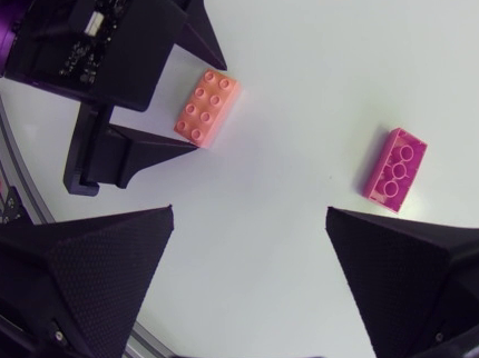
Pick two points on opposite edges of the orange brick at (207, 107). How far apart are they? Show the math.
Real span: about 3.4 cm
Edges: (190, 98), (224, 117)
Span in the image = sqrt((224 - 190)^2 + (117 - 98)^2) = 39 px
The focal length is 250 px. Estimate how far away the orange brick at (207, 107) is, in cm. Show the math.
Depth = focal length * real span / span in the image = 250 * 3.4 / 39 = 21.8 cm
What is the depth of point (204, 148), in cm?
22.6
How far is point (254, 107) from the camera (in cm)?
22.2
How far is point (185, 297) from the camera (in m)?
0.219
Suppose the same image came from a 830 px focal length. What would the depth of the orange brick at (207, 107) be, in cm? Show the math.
Depth = focal length * real span / span in the image = 830 * 3.4 / 39 = 72.4 cm
